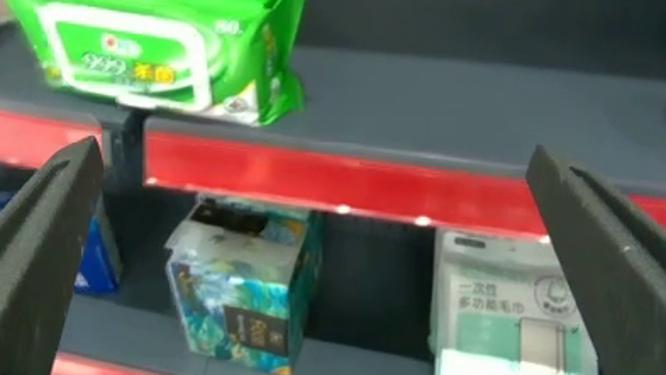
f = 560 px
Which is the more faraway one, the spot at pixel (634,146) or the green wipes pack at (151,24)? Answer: The spot at pixel (634,146) sits farther back.
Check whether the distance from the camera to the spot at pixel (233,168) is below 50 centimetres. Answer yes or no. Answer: Yes.
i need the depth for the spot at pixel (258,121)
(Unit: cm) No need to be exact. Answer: Its depth is about 40 centimetres.
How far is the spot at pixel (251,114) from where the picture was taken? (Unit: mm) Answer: Close to 390 millimetres.
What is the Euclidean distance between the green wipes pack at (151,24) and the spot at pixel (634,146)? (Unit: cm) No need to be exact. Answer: 33 centimetres
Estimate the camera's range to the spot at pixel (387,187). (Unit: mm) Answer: I'd say 383 millimetres.
